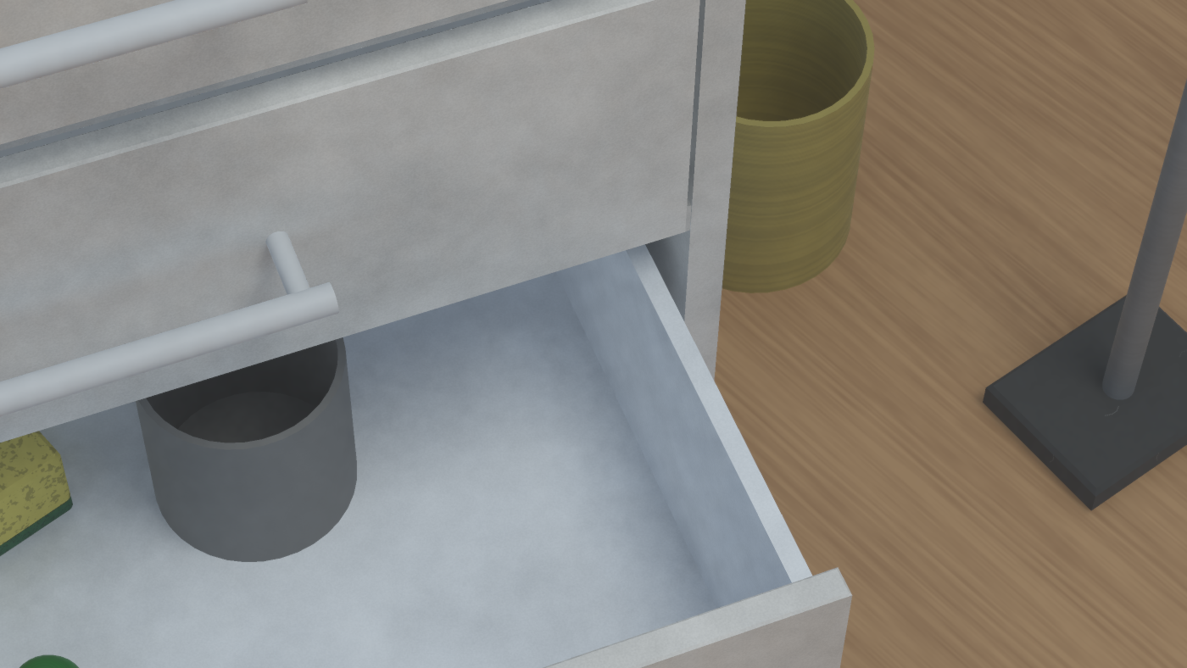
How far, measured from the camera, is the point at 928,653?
1.148m

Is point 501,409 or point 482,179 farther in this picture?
point 501,409

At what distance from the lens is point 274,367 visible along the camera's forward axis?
1.174 m

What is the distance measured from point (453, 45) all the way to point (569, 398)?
0.294 meters

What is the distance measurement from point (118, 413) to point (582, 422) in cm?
19.2

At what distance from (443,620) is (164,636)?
0.358ft

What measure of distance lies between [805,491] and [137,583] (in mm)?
275

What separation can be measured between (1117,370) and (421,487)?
0.291m

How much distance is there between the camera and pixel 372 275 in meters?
1.003

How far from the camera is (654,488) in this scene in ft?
3.837

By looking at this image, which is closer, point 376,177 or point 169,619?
point 376,177

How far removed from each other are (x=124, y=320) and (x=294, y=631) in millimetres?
205

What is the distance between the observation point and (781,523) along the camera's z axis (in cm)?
103.5

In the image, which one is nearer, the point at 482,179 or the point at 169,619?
the point at 482,179

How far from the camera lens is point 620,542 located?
1.155 m

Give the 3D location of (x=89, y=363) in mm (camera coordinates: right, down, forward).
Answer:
(-163, 9, 930)

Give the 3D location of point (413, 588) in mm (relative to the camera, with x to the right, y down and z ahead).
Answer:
(-72, 101, 1141)

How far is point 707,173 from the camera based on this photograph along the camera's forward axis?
3.449 ft

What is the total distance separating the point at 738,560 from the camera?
108.4 centimetres

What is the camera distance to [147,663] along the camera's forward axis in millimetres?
1120

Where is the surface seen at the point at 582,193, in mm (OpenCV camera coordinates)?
(-4, -49, 1012)
